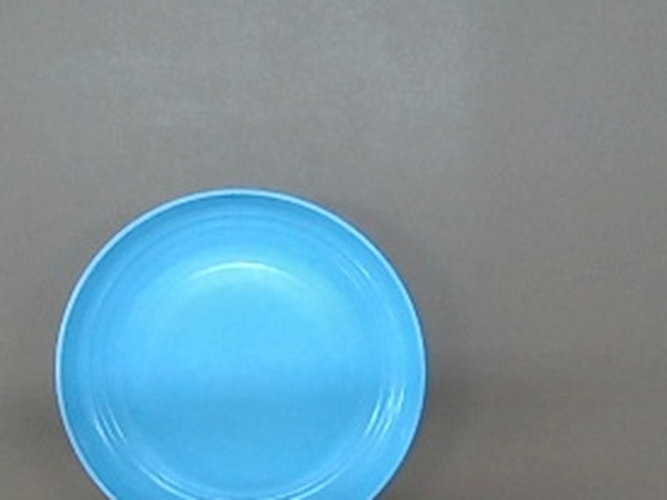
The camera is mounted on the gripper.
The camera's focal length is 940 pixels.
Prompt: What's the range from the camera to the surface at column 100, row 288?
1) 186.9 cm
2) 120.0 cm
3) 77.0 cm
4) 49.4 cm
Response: 4

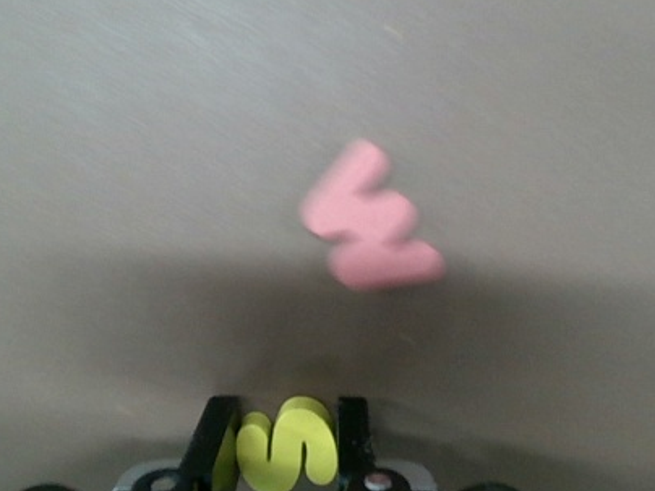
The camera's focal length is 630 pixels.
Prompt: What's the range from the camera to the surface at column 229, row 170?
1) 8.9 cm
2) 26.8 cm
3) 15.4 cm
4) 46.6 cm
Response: 3

